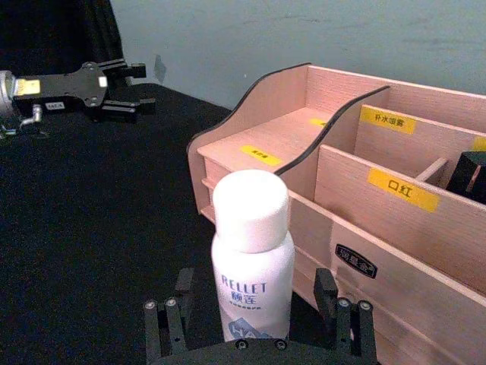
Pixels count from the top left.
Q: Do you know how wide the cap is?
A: 0.034 m.
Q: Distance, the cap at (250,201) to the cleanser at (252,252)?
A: 0.024 m.
